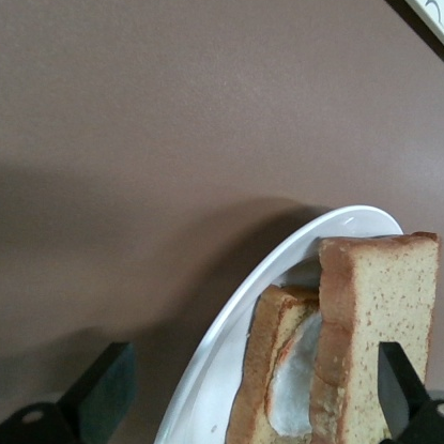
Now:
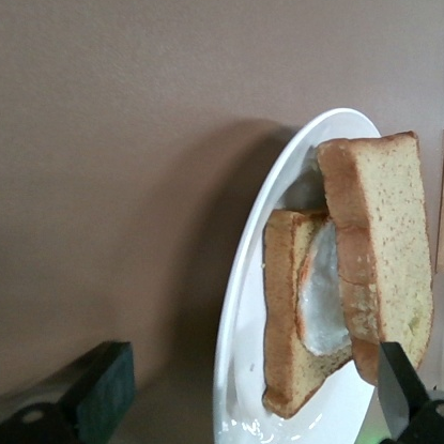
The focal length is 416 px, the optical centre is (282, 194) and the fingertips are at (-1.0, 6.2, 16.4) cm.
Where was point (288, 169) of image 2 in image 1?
[291, 253]
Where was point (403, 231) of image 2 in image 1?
[396, 337]
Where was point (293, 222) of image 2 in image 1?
[283, 304]
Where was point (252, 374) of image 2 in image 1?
[213, 435]
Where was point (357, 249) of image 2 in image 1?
[336, 349]
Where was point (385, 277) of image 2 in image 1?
[360, 383]
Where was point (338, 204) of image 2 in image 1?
[328, 300]
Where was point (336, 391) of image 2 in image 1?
out of view
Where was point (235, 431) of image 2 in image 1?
out of view
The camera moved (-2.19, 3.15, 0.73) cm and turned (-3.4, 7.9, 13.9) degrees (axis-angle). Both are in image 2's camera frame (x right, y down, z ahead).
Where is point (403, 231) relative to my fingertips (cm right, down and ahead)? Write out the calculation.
In image 1: (396, 337)
Lens distortion: small
Corrected for the turn = (396, 337) rotated by (3.4, -7.9, -13.9) degrees = (362, 283)
Disparity in y = 283 - 231 = 52 px
Pixels from centre = 283 - 194 = 89 px
Depth = (focal length · move down - pixels from centre · move ahead) / disparity = (416 · 3.15 - 89 · 0.73) / 52 = (1310.4 - 64.97) / 52 = 1245.43 / 52 = 24.0 cm
Right of the camera = (x - centre x) · depth / focal length = (403 - 282) · 24.0 / 416 = 7.0 cm
Down from the camera = (y - centre y) · depth / focal length = (231 - 194) · 24.0 / 416 = 2.1 cm
Offset = (right, down, depth) - fingertips = (7.0, 2.1, 24.0) - (-1.0, 6.2, 16.4) = (8.0, -4.1, 7.6) cm
Would closing now pinch that exact spot? no
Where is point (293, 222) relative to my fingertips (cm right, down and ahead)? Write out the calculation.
In image 1: (283, 304)
Lens distortion: small
Corrected for the turn = (283, 304) rotated by (3.4, -7.9, -13.9) degrees = (250, 282)
Disparity in y = 282 - 222 = 60 px
Pixels from centre = 282 - 194 = 88 px
Depth = (focal length · move down - pixels from centre · move ahead) / disparity = (416 · 3.15 - 88 · 0.73) / 60 = (1310.4 - 64.24) / 60 = 1246.16 / 60 = 20.8 cm
Right of the camera = (x - centre x) · depth / focal length = (293 - 282) · 20.8 / 416 = 0.6 cm
Down from the camera = (y - centre y) · depth / focal length = (222 - 194) · 20.8 / 416 = 1.4 cm
Offset = (right, down, depth) - fingertips = (0.6, 1.4, 20.8) - (-1.0, 6.2, 16.4) = (1.6, -4.8, 4.4) cm
Would closing now pinch that exact spot? no
